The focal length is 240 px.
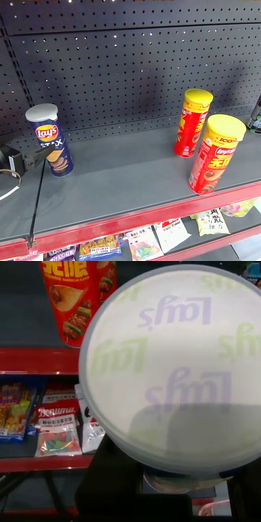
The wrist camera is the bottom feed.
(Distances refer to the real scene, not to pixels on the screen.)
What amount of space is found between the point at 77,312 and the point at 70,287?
0.033 metres

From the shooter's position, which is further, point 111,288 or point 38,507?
point 38,507

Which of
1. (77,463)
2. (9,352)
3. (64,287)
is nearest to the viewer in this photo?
(64,287)

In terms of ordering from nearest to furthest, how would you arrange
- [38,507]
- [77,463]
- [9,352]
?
[9,352]
[77,463]
[38,507]

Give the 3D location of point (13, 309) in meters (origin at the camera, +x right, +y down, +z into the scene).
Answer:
(-0.200, -0.142, 0.442)

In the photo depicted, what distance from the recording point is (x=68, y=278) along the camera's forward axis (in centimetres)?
28.8

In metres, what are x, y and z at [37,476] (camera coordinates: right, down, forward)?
(-0.389, 0.363, 1.068)

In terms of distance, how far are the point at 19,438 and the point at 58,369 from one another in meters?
0.420

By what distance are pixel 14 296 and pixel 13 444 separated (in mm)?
434

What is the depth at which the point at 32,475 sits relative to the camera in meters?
1.072

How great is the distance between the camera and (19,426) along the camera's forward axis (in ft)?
2.418

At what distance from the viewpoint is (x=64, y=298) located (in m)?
0.309

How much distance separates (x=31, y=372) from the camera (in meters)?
0.391

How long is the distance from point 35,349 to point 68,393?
43.5 cm

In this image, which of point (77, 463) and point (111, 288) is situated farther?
point (77, 463)

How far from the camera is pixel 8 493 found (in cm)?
103.4

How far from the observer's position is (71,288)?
0.297m

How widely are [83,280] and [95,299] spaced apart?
36 mm

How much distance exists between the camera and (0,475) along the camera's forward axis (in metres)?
1.037

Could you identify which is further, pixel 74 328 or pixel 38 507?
pixel 38 507

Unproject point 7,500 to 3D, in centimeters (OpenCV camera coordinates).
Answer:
(-49.0, 44.0, 102.7)

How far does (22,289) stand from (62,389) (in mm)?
394

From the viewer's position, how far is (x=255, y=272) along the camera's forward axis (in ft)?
1.495
